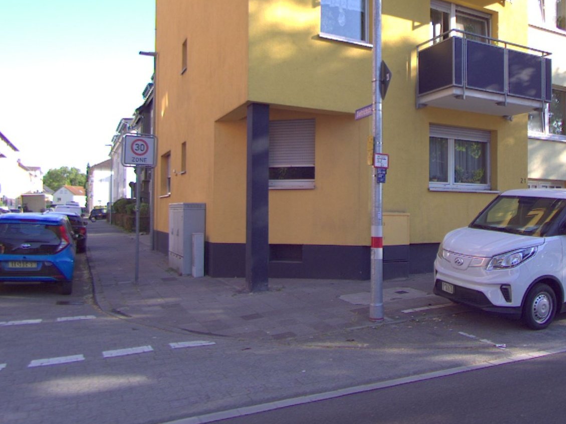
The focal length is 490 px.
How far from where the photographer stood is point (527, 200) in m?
7.13

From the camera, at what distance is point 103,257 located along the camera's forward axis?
16.1 metres

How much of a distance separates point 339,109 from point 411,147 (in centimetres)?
188

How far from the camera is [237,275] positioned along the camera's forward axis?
1111cm

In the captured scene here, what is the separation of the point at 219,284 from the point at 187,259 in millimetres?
2048

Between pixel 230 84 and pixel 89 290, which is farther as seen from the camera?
pixel 89 290

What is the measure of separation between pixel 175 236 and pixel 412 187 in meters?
5.75

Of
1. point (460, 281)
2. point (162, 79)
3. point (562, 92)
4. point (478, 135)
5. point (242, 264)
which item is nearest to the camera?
point (460, 281)

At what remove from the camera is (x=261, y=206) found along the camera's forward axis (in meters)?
9.21

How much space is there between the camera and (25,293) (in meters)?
10.1

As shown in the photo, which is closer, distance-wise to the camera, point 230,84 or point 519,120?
point 230,84

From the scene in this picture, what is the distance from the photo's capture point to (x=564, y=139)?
40.6 ft

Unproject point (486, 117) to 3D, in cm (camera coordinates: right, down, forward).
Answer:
(487, -219, 1125)

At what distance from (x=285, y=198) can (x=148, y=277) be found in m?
3.58

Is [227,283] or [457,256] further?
[227,283]

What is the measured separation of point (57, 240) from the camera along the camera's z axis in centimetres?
1009

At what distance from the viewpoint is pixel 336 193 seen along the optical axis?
10.2 meters

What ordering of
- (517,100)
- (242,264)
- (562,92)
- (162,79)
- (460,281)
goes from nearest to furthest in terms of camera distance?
(460,281), (242,264), (517,100), (562,92), (162,79)

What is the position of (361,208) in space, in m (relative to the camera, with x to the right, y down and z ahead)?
(1.60, -0.06, 10.01)

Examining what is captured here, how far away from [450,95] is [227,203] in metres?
5.28

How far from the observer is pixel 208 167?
11.5m

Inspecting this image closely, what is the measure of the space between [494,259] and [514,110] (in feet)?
19.5

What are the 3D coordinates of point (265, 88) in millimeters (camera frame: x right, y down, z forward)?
(-304, -2181, 9148)
